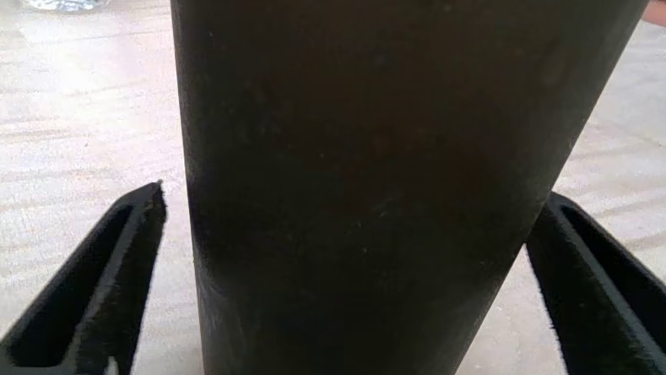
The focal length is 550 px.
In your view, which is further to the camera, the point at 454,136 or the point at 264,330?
the point at 264,330

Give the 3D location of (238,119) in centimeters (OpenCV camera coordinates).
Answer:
(-1.1, -0.8, 6.5)

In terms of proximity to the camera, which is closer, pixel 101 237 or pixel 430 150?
pixel 430 150

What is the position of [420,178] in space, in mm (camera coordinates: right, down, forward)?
(10, -1, 63)

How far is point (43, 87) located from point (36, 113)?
34 millimetres

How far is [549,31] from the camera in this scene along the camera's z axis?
0.06 metres

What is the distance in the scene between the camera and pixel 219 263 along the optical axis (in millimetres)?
83

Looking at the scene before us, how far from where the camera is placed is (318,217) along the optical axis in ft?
0.22

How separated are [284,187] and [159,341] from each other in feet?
0.37

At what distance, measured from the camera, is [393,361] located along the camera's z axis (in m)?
0.08

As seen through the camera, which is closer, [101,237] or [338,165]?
[338,165]

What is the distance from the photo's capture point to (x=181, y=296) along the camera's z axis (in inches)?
6.89

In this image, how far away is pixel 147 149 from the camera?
251 millimetres

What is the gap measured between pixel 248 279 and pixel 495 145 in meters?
0.04

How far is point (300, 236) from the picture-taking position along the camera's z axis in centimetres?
7.0

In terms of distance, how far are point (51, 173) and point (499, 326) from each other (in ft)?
0.60

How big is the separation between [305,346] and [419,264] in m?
0.02

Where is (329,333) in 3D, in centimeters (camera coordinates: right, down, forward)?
(-0.1, 2.1, 7.9)

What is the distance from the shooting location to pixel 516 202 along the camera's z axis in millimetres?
72

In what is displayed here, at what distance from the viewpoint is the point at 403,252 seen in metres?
0.07
